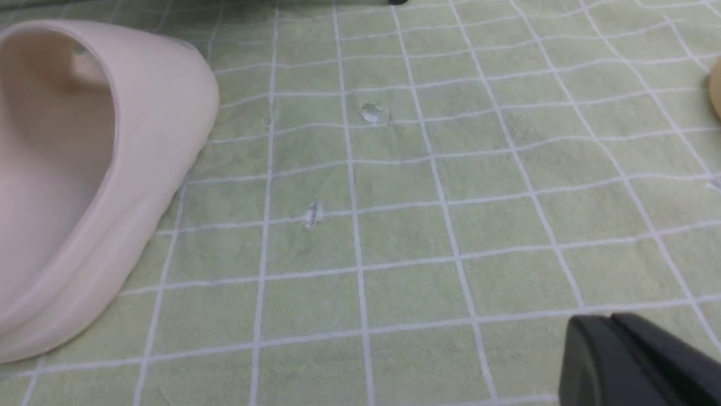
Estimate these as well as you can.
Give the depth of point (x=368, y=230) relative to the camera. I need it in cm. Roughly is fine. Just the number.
32
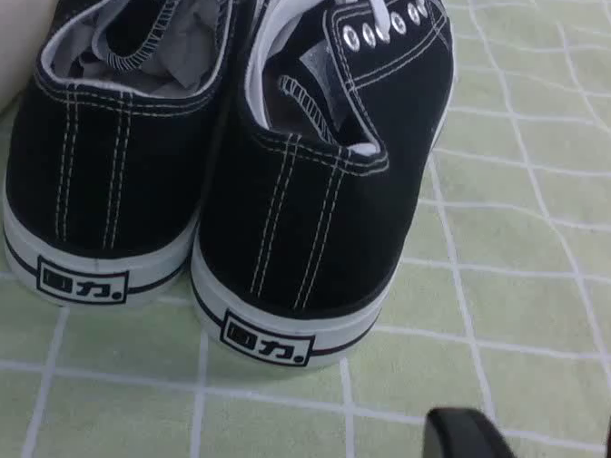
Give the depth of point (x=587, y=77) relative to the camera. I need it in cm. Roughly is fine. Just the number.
51
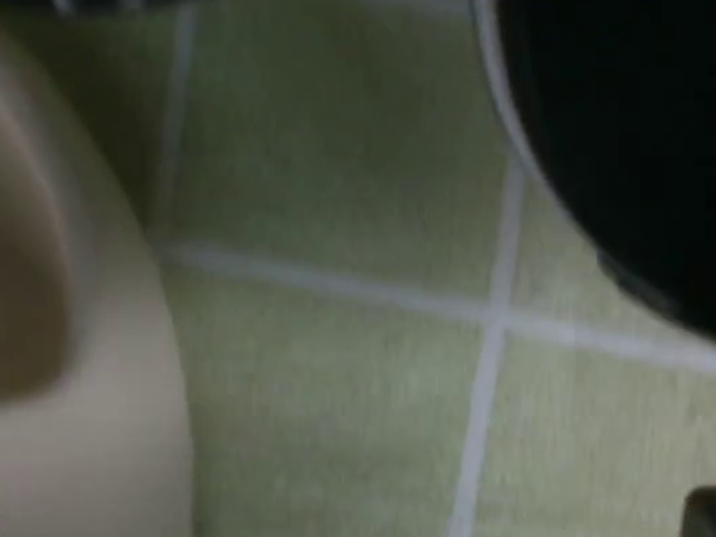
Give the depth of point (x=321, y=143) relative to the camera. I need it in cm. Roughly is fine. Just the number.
18
